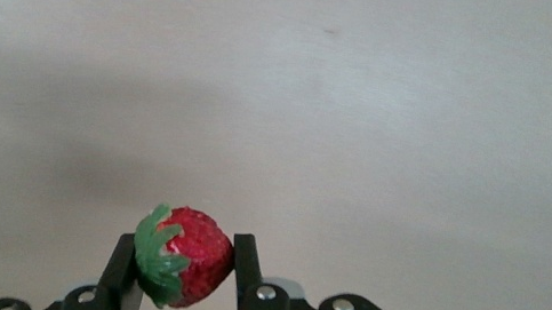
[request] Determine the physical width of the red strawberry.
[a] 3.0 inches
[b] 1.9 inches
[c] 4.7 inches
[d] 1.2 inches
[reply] d
